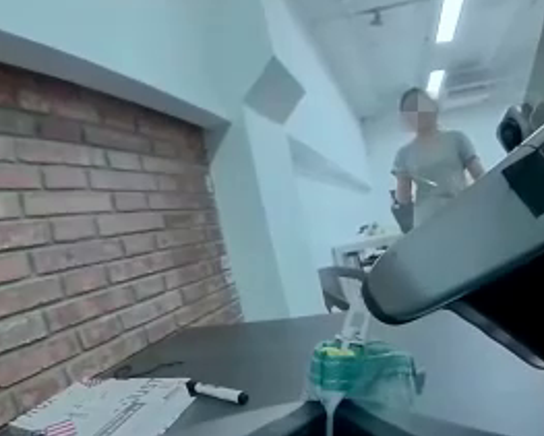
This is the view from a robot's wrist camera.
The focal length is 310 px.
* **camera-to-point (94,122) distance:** 79.0 centimeters.
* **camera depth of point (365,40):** 333.1 centimeters.
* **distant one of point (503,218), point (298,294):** Point (298,294).
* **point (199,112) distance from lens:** 105.9 centimeters.
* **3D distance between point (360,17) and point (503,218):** 364.3 centimeters.
